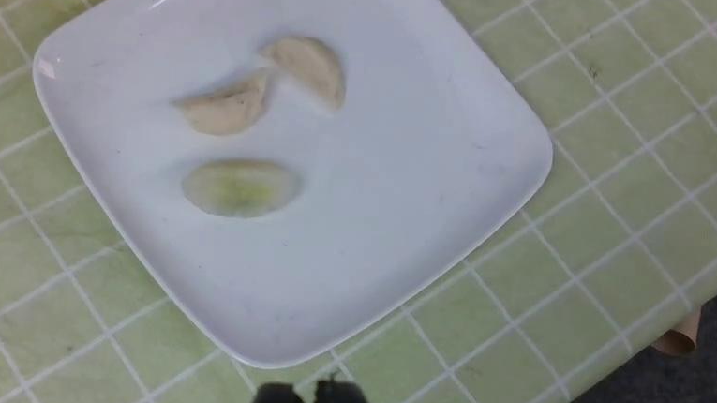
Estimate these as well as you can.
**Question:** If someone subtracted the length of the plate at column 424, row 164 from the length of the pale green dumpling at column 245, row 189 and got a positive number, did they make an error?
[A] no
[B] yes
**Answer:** [B]

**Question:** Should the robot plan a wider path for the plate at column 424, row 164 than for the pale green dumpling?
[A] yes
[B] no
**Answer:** [A]

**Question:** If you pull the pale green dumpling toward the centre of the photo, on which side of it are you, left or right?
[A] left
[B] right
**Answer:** [B]

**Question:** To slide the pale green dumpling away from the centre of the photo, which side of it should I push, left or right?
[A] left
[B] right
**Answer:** [B]

